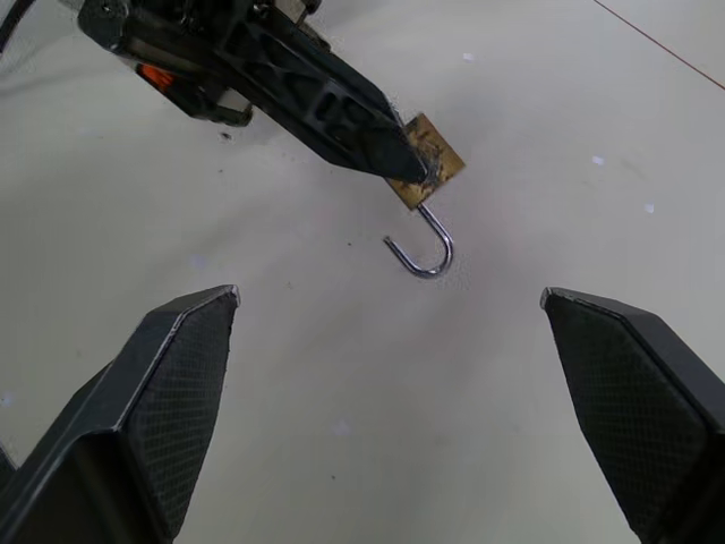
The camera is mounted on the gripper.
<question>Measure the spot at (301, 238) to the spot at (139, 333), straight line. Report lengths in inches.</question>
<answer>4.7</answer>
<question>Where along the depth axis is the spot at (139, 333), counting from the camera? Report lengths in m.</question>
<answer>0.072</answer>
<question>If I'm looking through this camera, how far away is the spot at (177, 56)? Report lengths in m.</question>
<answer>0.129</answer>
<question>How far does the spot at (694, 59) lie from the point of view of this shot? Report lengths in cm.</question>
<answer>23.4</answer>
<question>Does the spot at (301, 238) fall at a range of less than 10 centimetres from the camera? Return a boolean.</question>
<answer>false</answer>
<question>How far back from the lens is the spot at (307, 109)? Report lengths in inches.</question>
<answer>5.3</answer>
